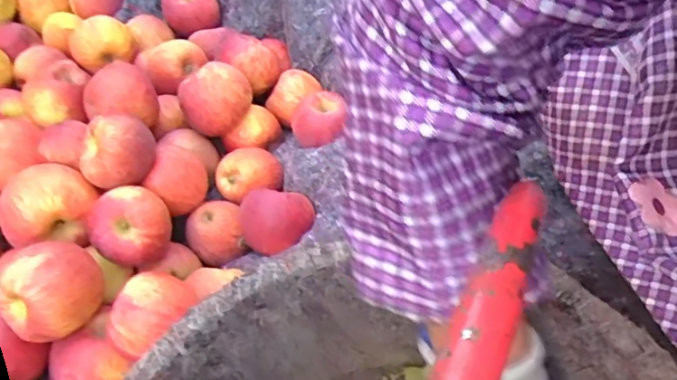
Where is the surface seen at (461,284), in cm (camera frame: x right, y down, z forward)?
(6.1, 4.7, 27.0)

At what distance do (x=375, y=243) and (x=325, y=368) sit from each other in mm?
235

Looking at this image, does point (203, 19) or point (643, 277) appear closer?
point (643, 277)

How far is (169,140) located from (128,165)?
8.5 cm

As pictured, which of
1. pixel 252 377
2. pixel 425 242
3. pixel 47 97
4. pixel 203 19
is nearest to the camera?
pixel 425 242

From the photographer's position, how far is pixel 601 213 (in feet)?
1.35

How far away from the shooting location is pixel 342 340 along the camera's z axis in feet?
1.56

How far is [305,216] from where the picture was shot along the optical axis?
52.4cm

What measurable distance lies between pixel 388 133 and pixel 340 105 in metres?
0.37

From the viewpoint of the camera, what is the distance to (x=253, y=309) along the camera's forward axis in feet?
1.32

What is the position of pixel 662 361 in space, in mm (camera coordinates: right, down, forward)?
(197, 105, 333)

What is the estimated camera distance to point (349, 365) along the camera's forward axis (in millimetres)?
501

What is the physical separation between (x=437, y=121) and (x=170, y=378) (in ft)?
0.84

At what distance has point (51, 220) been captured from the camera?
0.48 m

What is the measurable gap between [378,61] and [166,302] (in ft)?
0.88

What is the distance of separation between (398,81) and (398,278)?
0.339 feet

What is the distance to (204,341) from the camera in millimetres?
381

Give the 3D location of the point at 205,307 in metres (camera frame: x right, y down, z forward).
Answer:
(-0.092, 0.081, 0.378)

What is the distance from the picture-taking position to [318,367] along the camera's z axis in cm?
48.8

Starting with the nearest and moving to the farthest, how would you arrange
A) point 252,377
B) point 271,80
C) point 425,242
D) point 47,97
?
point 425,242, point 252,377, point 47,97, point 271,80

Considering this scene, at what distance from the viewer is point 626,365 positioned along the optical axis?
13.73 inches

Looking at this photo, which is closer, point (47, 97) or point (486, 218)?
point (486, 218)

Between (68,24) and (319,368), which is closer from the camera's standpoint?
(319,368)
